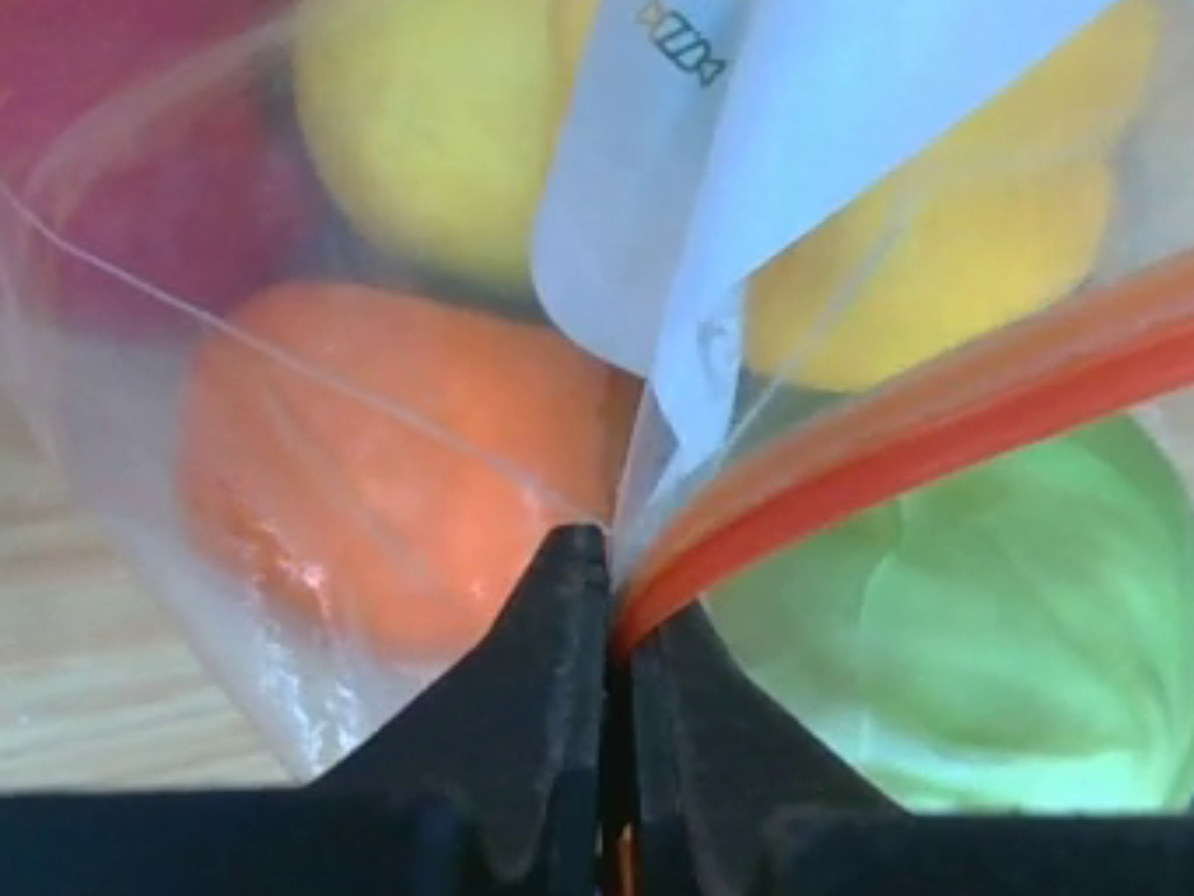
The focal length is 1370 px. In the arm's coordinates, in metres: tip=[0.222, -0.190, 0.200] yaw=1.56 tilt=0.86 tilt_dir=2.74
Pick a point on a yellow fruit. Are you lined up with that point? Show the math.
Yellow fruit: at (989, 229)
Going straight down, the gripper lands at: (303, 404)
Gap right in the picture ≈ 0.023 m
Gap up in the picture ≈ 0.037 m
Picture right, in the arm's axes = (cos(yaw), sin(yaw)) = (cos(1.56), sin(1.56)) = (0.011, 1.000)
Picture up, in the arm's axes = (-sin(yaw), cos(yaw)) = (-1.000, 0.011)
Move = gap right × picture right + gap up × picture up = 0.023 × (0.011, 1.000) + 0.037 × (-1.000, 0.011) = (-0.037, 0.023) m
Goal = tip + move = (0.222, -0.190) + (-0.037, 0.023) = (0.185, -0.167) m
Distance to move = √((-0.037)² + 0.023²) = 0.044 m
Lined up (within 0.02 m)? 0.044 ≥ 0.02, so no
